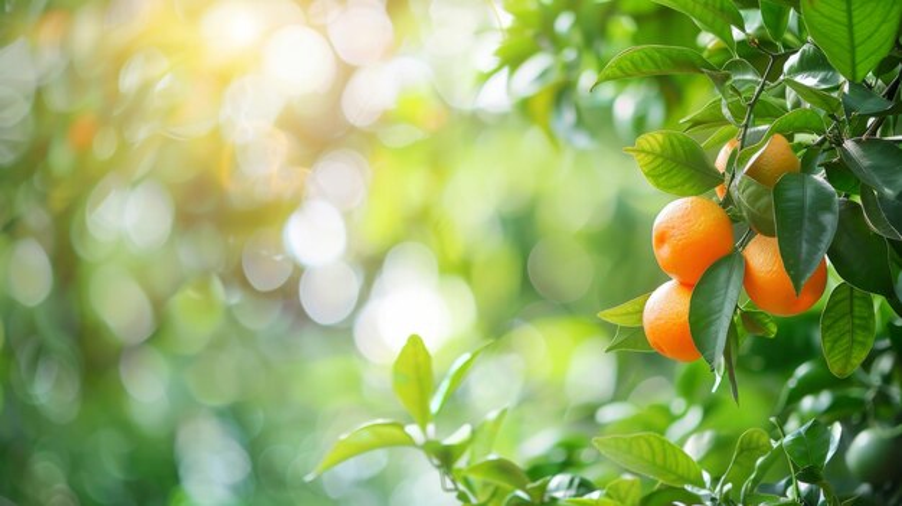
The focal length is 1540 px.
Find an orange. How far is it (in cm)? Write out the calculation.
Location: (690, 237)
Edges: (666, 271), (715, 203)
Apparent span = sqrt((715 - 666)^2 + (271 - 203)^2) = 84 px
True span: about 6.7 cm
Distance from the camera = focal length * true span / apparent span = 1540 * 6.7 / 84 = 122.8 cm
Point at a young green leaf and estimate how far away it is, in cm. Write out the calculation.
Location: (804, 224)
Edges: (798, 293), (806, 175)
Apparent span = sqrt((806 - 798)^2 + (293 - 175)^2) = 118 px
True span: about 8.7 cm
Distance from the camera = focal length * true span / apparent span = 1540 * 8.7 / 118 = 113.5 cm
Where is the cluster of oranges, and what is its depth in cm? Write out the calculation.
Location: (709, 244)
Edges: (654, 348), (793, 154)
Apparent span = sqrt((793 - 654)^2 + (348 - 154)^2) = 239 px
True span: about 18.9 cm
Distance from the camera = focal length * true span / apparent span = 1540 * 18.9 / 239 = 121.8 cm
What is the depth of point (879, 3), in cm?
113.7
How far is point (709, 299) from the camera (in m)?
1.190
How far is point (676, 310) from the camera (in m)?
1.242
